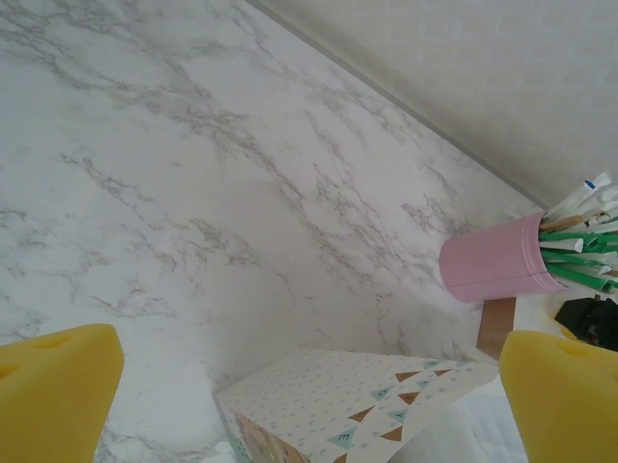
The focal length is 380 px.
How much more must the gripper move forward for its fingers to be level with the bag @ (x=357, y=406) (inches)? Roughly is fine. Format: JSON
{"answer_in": 3}
